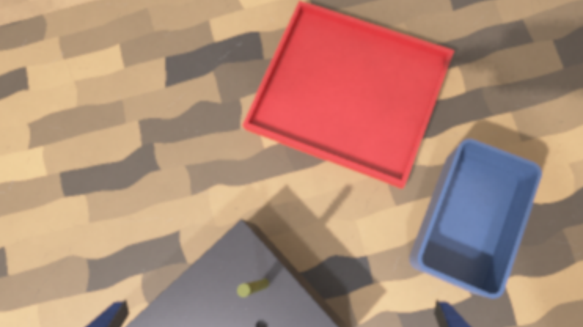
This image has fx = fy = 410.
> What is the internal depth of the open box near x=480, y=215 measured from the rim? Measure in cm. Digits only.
4.4
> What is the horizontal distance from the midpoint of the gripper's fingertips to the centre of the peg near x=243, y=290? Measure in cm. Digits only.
4.8
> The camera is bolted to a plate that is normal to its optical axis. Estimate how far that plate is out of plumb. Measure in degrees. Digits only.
75
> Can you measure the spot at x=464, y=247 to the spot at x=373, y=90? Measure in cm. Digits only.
17.8
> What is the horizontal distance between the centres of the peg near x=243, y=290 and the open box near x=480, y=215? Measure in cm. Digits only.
18.8
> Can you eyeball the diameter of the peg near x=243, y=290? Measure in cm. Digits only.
0.8
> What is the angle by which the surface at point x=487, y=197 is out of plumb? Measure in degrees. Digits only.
90
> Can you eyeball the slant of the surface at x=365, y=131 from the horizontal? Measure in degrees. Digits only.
0
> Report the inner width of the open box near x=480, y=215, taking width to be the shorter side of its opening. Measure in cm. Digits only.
6.7
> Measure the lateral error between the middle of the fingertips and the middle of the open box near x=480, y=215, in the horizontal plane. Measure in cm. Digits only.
14.1
